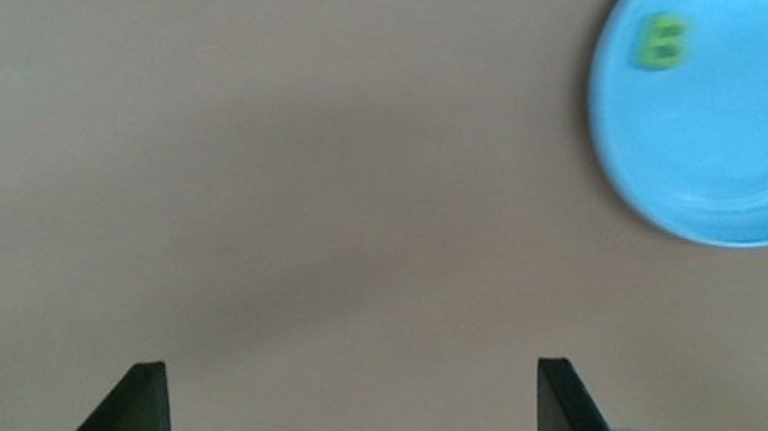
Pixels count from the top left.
If the gripper were to line up with the blue plate located at column 749, row 88, would it shift left or right? Answer: Right.
How much distance separates the camera from the blue plate located at column 749, row 88? Answer: 14.9 inches.
Operator here: in the gripper camera, should I jog up or down to aim at the blue plate located at column 749, row 88? Answer: Up.
